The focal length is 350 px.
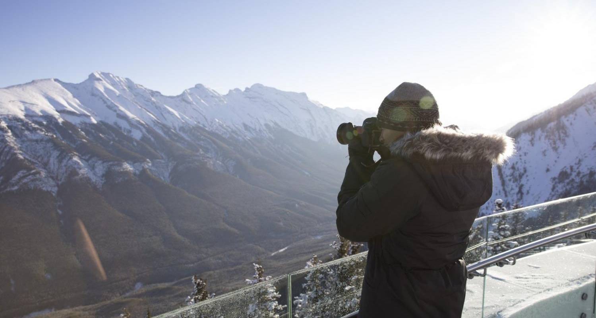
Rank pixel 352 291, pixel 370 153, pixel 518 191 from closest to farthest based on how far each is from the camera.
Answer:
pixel 370 153, pixel 352 291, pixel 518 191

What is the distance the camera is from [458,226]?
63.9 inches

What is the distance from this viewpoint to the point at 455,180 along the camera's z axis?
1.53 metres

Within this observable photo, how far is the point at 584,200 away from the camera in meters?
4.18

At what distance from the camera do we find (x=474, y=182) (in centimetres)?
157

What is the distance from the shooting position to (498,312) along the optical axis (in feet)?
10.7

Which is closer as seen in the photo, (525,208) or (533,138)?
(525,208)

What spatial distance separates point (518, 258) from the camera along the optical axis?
12.6 ft

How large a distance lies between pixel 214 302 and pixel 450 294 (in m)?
1.67

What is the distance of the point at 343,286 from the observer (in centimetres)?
312

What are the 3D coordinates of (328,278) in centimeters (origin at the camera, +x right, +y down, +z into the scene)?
(27, 105, 309)

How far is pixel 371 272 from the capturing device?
180 cm

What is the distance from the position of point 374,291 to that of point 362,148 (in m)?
0.73

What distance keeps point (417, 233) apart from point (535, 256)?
321 cm

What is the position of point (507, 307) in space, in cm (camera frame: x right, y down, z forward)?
(197, 139, 330)

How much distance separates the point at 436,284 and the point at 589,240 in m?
3.79

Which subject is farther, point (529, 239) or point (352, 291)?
point (529, 239)

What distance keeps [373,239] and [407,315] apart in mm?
384

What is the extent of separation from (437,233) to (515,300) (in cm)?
249

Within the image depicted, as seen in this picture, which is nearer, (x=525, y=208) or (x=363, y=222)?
(x=363, y=222)

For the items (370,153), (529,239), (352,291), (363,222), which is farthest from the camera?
(529,239)

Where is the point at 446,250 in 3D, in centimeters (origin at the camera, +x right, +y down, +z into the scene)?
(69, 42, 163)

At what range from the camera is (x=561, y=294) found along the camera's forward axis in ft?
10.8
